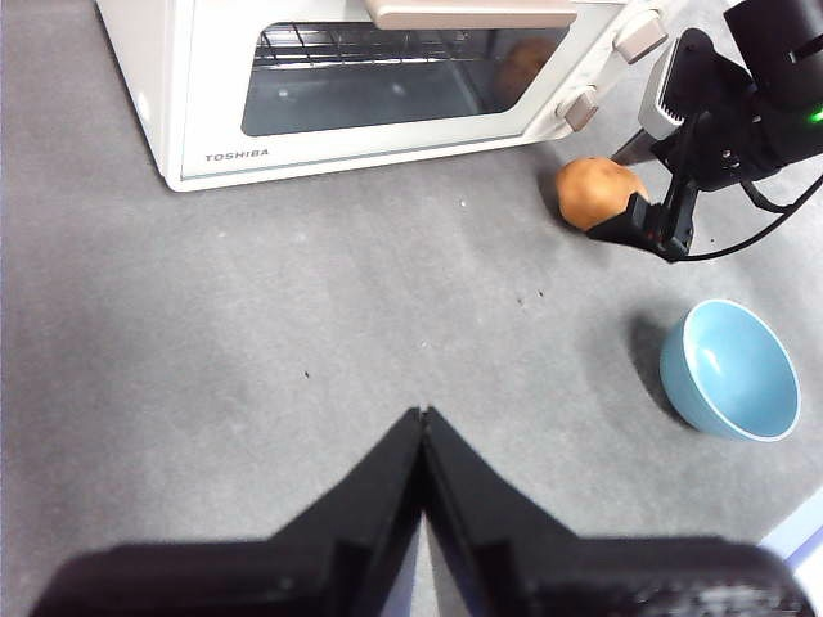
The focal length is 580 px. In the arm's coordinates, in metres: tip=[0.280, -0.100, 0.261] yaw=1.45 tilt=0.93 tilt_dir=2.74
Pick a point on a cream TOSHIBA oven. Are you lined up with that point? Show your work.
Cream TOSHIBA oven: at (361, 90)
Going straight down, the gripper lands at: (266, 575)
Error right in the picture ≈ 0.025 m
Error up in the picture ≈ 0.351 m
Picture right, in the arm's axes = (cos(yaw), sin(yaw)) = (cos(1.45), sin(1.45)) = (0.121, 0.993)
Picture up, in the arm's axes = (-sin(yaw), cos(yaw)) = (-0.993, 0.121)
Move = error right × picture right + error up × picture up = 0.025 × (0.121, 0.993) + 0.351 × (-0.993, 0.121) = (-0.346, 0.067) m
New position = tip + move = (0.280, -0.100) + (-0.346, 0.067) = (-0.066, -0.033) m
Distance to move = √((-0.346)² + 0.067²) = 0.352 m
Lined up (within 0.02 m)? 0.352 ≥ 0.02, so no
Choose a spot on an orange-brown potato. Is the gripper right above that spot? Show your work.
Orange-brown potato: at (594, 192)
Going straight down, the gripper lands at: (266, 575)
Error right in the picture ≈ 0.231 m
Error up in the picture ≈ 0.301 m
Picture right, in the arm's axes = (cos(yaw), sin(yaw)) = (cos(1.45), sin(1.45)) = (0.121, 0.993)
Picture up, in the arm's axes = (-sin(yaw), cos(yaw)) = (-0.993, 0.121)
Move = error right × picture right + error up × picture up = 0.231 × (0.121, 0.993) + 0.301 × (-0.993, 0.121) = (-0.271, 0.266) m
New position = tip + move = (0.280, -0.100) + (-0.271, 0.266) = (0.009, 0.166) m
Distance to move = √((-0.271)² + 0.266²) = 0.380 m
Lined up (within 0.02 m)? 0.380 ≥ 0.02, so no
